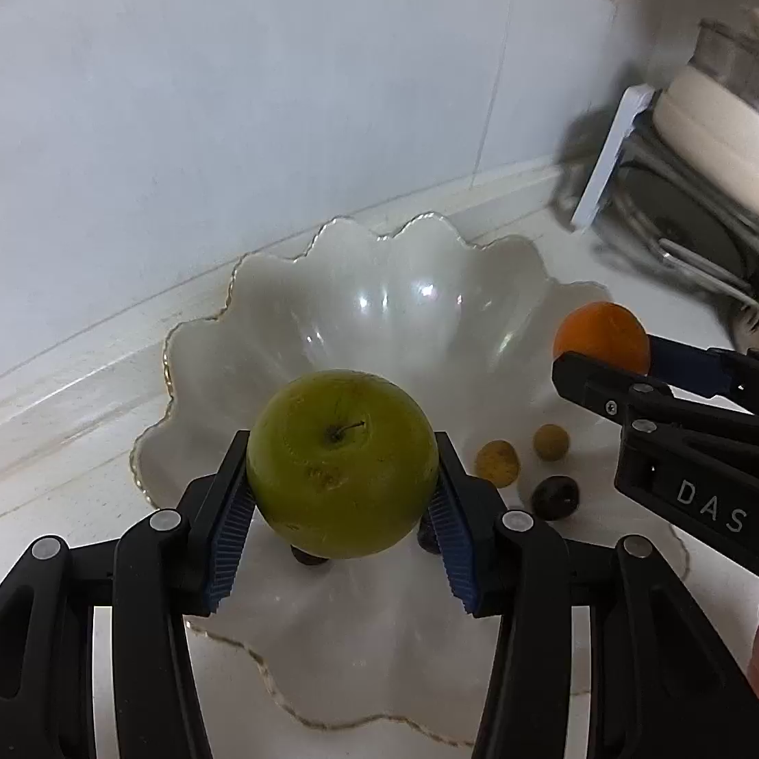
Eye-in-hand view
1. To reach the orange at column 602, row 330 starting at the green apple, which would be the wrong way to move in the image, right or left?
[A] left
[B] right
[A]
2. Zoomed in at the bottom of this image and scrolling up, which of the orange at column 602, row 330 or the green apple comes into view first?
[A] the green apple
[B] the orange
[A]
3. Does a push to the right in the image carry the orange at column 602, row 330 toward or away from the green apple?
[A] away from
[B] toward
[A]
4. Does `assert z(the green apple) <= z(the orange at column 602, row 330)` pass, with z the distance along the camera's optical axis?
[A] yes
[B] no
[A]
